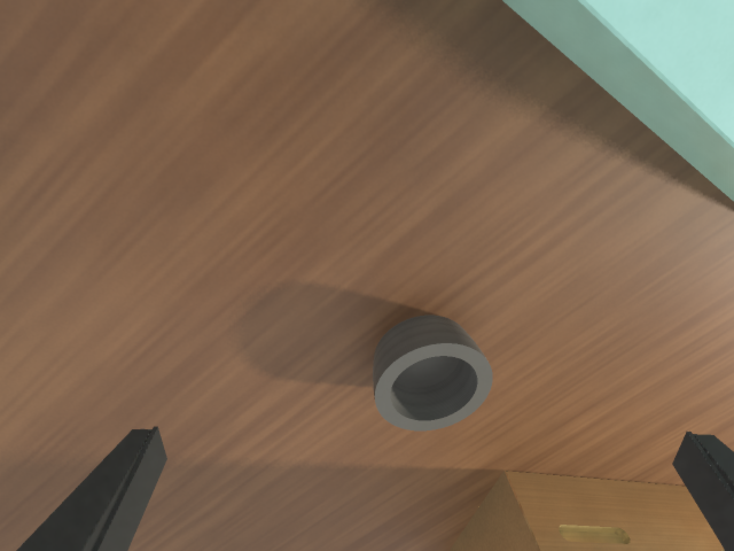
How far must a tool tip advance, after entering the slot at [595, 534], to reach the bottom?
0.4 centimeters
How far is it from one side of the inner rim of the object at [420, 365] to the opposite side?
2.6 centimeters
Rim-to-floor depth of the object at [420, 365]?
1.2 centimeters
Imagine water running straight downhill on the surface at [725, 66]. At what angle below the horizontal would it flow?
0 degrees
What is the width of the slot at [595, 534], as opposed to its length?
0.6 centimeters
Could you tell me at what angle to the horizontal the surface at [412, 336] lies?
83 degrees
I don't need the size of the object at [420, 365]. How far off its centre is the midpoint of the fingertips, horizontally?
2.3 centimeters
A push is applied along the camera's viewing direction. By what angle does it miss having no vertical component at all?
56 degrees
